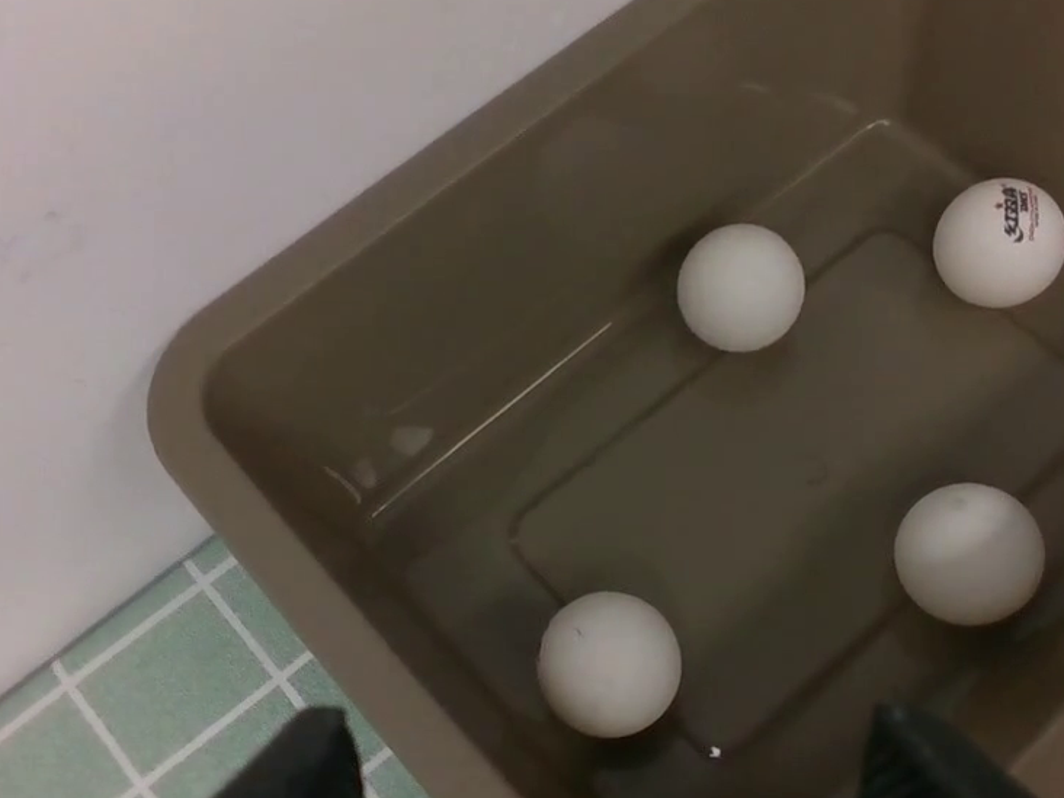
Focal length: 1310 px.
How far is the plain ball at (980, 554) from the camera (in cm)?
34.9
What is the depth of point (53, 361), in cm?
31.2
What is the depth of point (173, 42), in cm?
26.6
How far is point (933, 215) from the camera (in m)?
0.453
